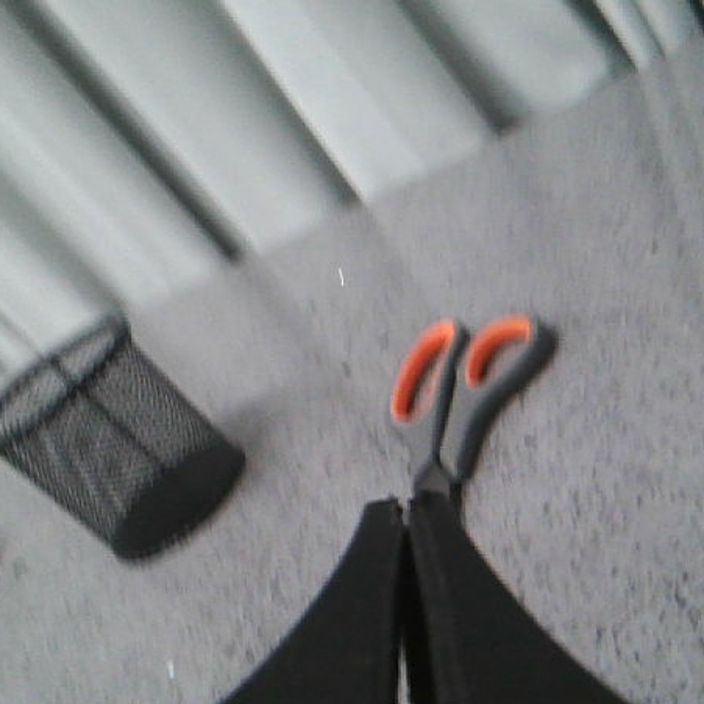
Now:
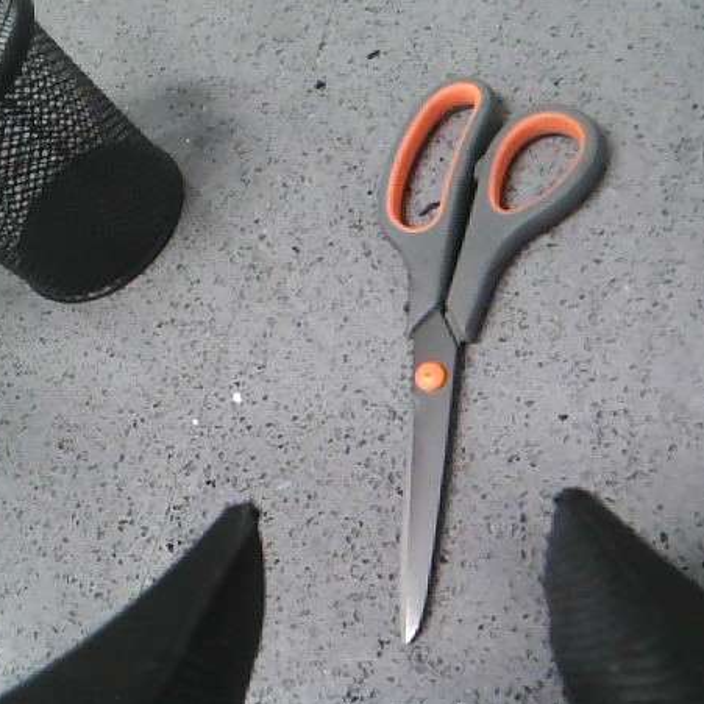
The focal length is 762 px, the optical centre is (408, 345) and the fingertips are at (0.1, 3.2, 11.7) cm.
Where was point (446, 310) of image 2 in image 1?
[441, 462]
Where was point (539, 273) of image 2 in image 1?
[514, 421]
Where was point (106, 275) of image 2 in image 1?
[178, 524]
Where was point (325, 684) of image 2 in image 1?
out of view
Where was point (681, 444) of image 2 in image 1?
[646, 495]
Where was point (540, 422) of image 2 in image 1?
[528, 518]
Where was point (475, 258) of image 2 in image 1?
[458, 421]
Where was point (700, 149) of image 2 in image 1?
[622, 312]
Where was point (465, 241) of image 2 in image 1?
[451, 413]
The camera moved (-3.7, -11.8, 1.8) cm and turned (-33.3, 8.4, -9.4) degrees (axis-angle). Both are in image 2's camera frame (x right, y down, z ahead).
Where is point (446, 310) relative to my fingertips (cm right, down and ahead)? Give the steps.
Same point in image 1: (441, 462)
Lens distortion: small
Without the rotation = (441, 462) rotated by (33.3, -8.4, 9.4) degrees = (342, -8)
Shift in y = -8 − 310 = -318 px
Pixels from centre = -8 − 345 = -353 px
Depth = (focal length × move down − pixels from centre × move ahead) ÷ shift = (762 × (-11.8) − (-353) × 1.8) ÷ (-318) = (-8991.6 − (-635.4)) ÷ (-318) = -8356.2 ÷ (-318) = 26.3 cm
Right of the camera = (x − centre x) × depth ÷ focal length = (446 − 408) × 26.3 ÷ 762 = 1.3 cm
Down from the camera = (y − centre y) × depth ÷ focal length = (310 − 345) × 26.3 ÷ 762 = -1.2 cm
Offset = (right, down, depth) − fingertips = (1.3, -1.2, 26.3) − (0.1, 3.2, 11.7) = (1.2, -4.4, 14.6) cm
Between the fingers? no
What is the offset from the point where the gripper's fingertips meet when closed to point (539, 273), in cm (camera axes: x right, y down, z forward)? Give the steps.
Same point in image 1: (514, 421)
Lens distortion: small
Without the rotation = (514, 421) rotated by (33.3, -8.4, 9.4) degrees = (429, -41)
Shift in y = -41 − 273 = -314 px
Pixels from centre = -41 − 345 = -386 px
Depth = (focal length × move down − pixels from centre × move ahead) ÷ shift = (762 × (-11.8) − (-386) × 1.8) ÷ (-314) = (-8991.6 − (-694.8)) ÷ (-314) = -8296.8 ÷ (-314) = 26.4 cm
Right of the camera = (x − centre x) × depth ÷ focal length = (539 − 408) × 26.4 ÷ 762 = 4.5 cm
Down from the camera = (y − centre y) × depth ÷ focal length = (273 − 345) × 26.4 ÷ 762 = -2.5 cm
Offset = (right, down, depth) − fingertips = (4.5, -2.5, 26.4) − (0.1, 3.2, 11.7) = (4.4, -5.7, 14.7) cm
Between the fingers? no
